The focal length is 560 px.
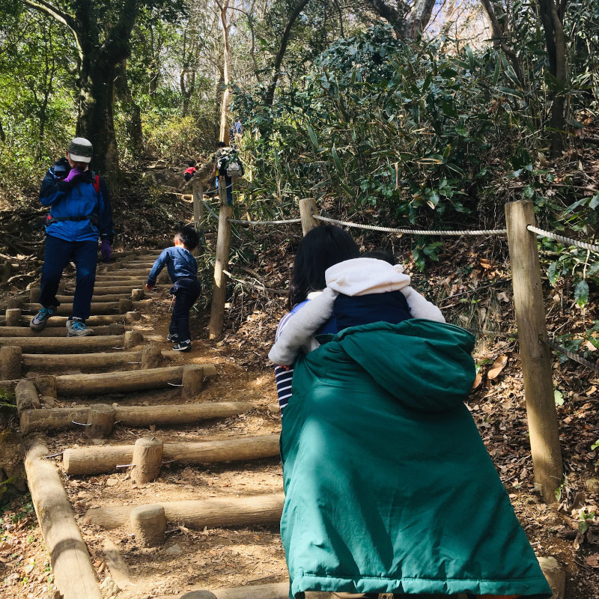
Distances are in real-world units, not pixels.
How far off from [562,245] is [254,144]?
434 centimetres

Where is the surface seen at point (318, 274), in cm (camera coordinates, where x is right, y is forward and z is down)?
(7, 197, -9)

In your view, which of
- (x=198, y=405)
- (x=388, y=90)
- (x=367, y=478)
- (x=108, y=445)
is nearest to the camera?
(x=367, y=478)

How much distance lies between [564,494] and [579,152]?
2856mm

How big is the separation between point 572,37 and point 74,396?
5.27 metres

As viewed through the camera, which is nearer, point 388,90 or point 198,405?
point 198,405

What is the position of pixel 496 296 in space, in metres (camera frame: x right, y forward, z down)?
(1.38, 3.97, -0.02)

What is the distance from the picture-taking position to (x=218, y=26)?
64.4 feet

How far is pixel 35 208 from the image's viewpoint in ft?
35.1

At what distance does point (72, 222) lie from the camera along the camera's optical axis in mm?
5129

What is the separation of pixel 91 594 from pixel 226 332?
3.73 m

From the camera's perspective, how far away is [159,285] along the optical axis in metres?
7.62

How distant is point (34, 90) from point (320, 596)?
516 inches

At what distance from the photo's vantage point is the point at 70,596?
2.10 metres

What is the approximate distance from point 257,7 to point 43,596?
1803 cm

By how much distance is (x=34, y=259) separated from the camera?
9164mm

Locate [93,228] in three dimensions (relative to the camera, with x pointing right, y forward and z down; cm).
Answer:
(-192, 527, -66)

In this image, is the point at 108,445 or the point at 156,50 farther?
the point at 156,50

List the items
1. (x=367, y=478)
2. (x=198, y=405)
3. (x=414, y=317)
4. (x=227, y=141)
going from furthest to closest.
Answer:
(x=227, y=141), (x=198, y=405), (x=414, y=317), (x=367, y=478)

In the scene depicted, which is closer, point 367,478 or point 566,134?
point 367,478

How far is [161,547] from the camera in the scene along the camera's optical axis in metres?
2.61

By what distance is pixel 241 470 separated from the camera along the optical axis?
3.51m

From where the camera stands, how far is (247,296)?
19.2 ft
